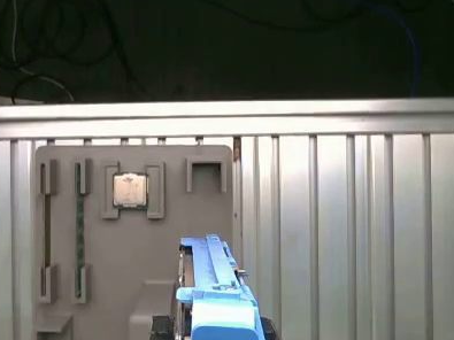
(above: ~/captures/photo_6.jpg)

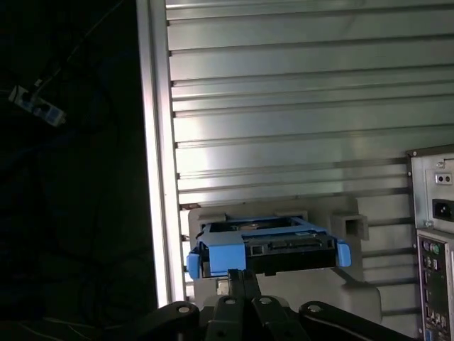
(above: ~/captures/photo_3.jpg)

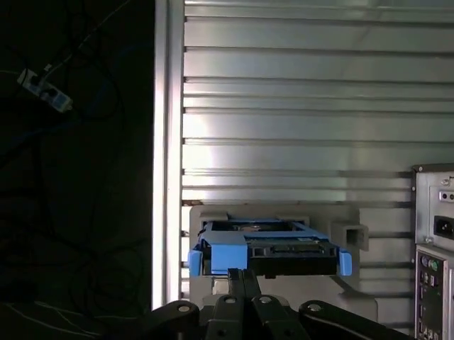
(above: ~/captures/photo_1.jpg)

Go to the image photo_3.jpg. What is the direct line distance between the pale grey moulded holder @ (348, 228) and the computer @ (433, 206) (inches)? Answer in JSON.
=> {"answer_in": 4.2}
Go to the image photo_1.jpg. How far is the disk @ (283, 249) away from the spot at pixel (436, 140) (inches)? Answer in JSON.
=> {"answer_in": 12.0}
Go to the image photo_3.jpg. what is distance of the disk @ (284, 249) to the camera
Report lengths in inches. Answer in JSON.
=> {"answer_in": 8.2}
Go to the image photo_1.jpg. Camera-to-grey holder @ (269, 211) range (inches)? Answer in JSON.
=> {"answer_in": 14.3}
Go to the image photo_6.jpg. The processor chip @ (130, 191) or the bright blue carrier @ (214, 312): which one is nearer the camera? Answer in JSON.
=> {"answer": "bright blue carrier"}
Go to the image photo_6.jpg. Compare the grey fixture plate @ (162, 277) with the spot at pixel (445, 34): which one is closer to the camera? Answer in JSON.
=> {"answer": "grey fixture plate @ (162, 277)"}
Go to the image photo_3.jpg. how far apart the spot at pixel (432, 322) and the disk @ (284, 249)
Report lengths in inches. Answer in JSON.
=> {"answer_in": 11.0}
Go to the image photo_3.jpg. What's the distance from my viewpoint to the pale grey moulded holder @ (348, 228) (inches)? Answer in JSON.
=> {"answer_in": 13.7}
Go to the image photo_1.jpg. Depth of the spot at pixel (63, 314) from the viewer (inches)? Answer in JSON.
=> {"answer_in": 47.0}
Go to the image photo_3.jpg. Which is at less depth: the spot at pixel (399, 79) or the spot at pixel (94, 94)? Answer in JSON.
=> {"answer": "spot at pixel (399, 79)"}
